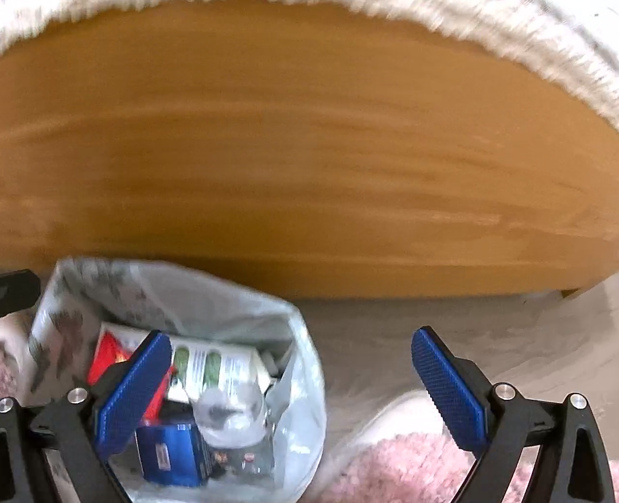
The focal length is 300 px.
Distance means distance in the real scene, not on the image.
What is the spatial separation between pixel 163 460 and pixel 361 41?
32.1cm

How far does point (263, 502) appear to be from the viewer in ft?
0.544

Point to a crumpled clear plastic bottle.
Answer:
(231, 415)

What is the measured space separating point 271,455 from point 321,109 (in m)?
0.268

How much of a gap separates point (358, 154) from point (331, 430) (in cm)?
35.6

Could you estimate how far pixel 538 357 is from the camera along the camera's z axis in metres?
0.439

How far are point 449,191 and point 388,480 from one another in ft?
0.762

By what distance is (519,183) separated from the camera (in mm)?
183

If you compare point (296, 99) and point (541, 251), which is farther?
point (541, 251)

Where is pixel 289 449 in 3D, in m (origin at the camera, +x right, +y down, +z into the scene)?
(-0.013, 0.142, 0.182)

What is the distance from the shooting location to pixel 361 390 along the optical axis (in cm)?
39.1

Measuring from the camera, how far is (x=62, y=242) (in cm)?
24.3

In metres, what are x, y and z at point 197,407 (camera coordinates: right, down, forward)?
(-0.098, 0.140, 0.229)

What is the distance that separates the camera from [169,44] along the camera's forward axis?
10.0 centimetres

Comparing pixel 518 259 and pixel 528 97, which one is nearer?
pixel 528 97

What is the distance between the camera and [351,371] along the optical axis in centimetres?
40.2

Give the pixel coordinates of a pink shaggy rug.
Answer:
[416,483]

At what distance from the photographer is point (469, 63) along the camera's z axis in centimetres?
10.9

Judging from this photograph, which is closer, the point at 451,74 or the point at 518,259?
the point at 451,74
